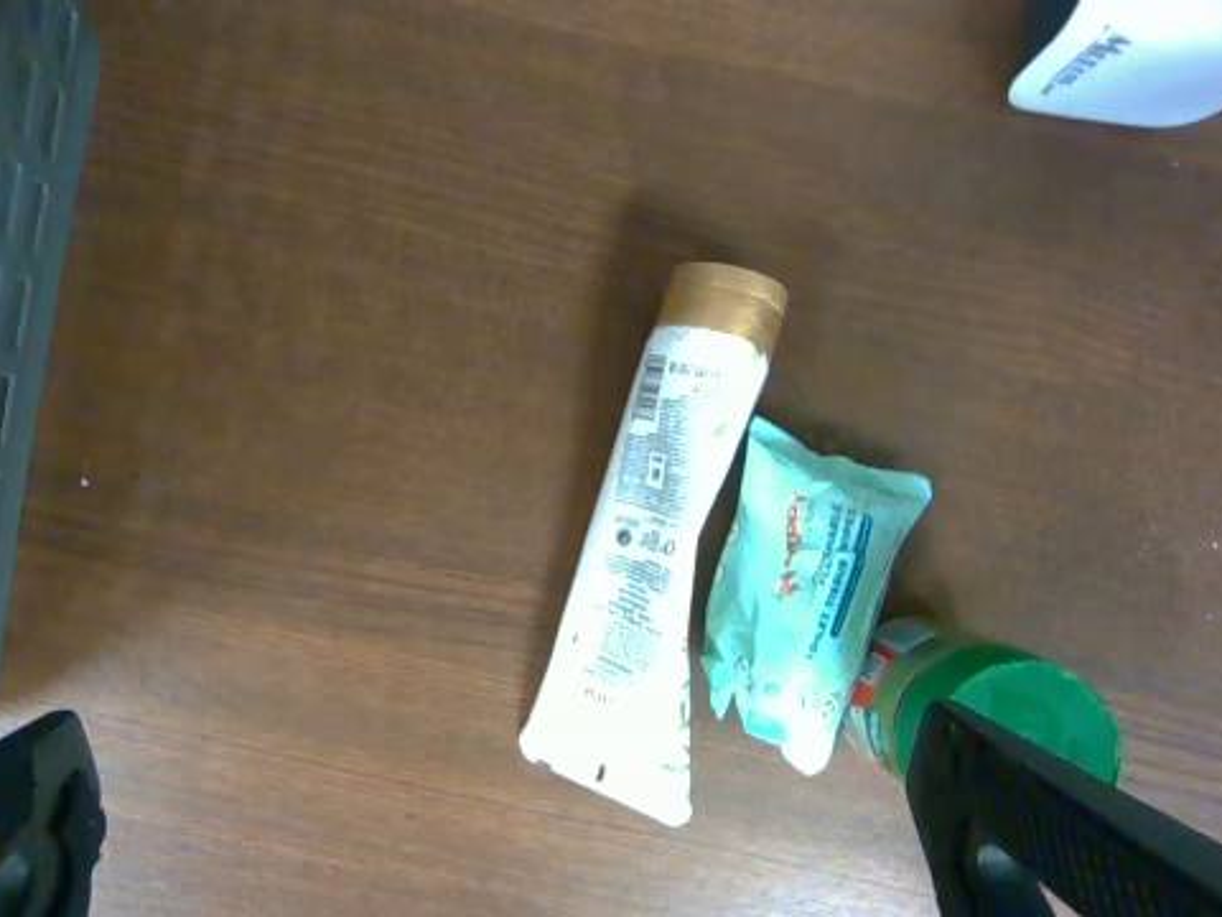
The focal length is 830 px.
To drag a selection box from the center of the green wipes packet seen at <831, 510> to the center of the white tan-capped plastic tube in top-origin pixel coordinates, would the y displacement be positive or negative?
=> positive
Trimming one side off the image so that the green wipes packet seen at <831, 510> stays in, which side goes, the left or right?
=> left
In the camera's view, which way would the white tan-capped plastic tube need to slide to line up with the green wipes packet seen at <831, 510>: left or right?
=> right
